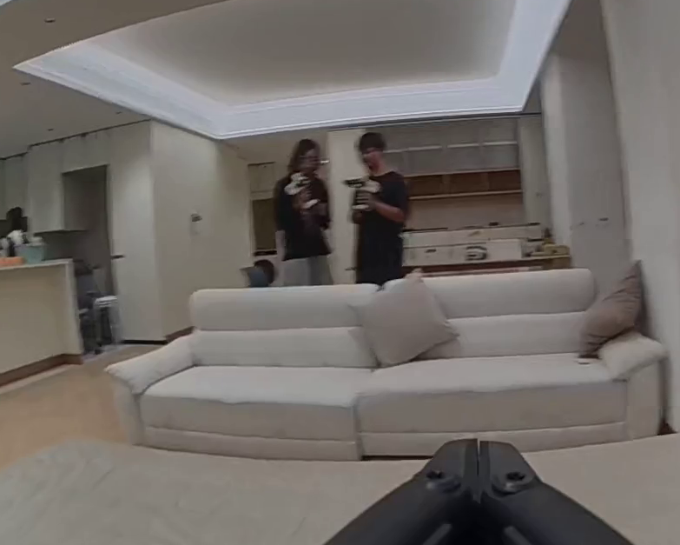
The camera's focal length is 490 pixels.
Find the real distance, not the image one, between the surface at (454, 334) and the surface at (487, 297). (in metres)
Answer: 0.27
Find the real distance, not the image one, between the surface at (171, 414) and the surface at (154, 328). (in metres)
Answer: 3.18
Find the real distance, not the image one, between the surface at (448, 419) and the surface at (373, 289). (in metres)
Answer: 0.92
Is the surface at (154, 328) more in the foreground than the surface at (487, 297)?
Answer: no
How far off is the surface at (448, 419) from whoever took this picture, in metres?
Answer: 2.00
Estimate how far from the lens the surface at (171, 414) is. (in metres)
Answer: 2.36
